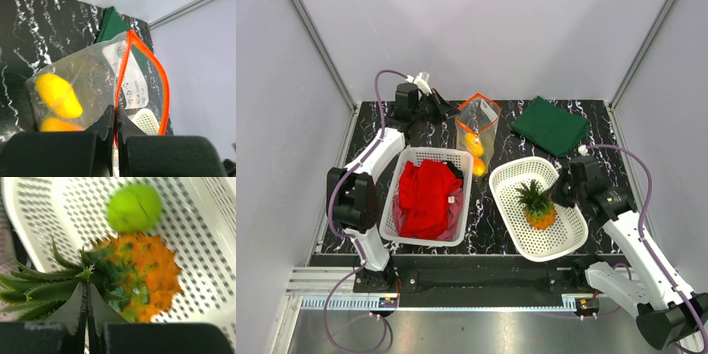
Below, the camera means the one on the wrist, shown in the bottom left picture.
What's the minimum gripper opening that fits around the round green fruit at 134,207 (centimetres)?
approximately 6.6 centimeters
